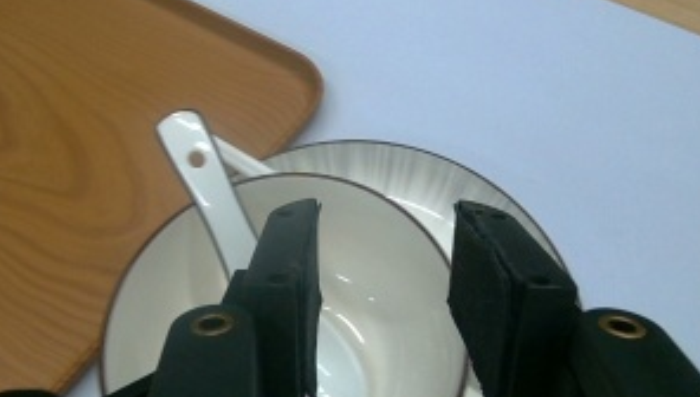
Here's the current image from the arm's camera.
Q1. Need the closer of the spoon at <199, 164> and the plate at <374, 159> to the camera.
A1. spoon

Q2. Need the closer of the bowl at <379, 296> and the spot at pixel <519, 282> to the camera.
A2. spot at pixel <519, 282>

Q3. Need the closer of the spot at pixel <88, 275> and the spot at pixel <379, 209> to the camera.
A3. spot at pixel <379, 209>

Q4. Need the closer of the spot at pixel <649, 315> and the spot at pixel <497, 298> to the camera.
A4. spot at pixel <497, 298>

Q5. How far is the spot at pixel <530, 124> from me, looking through this camera (millimeters)? Number only.
A5. 303

Q6. What is the depth value of the spot at pixel <48, 119> (millimeters)? Number only.
A6. 288

Q7. How much is the distance from the bowl at <379, 296> to the spoon at <199, 164> (millimeters)? Number only.
A7. 86

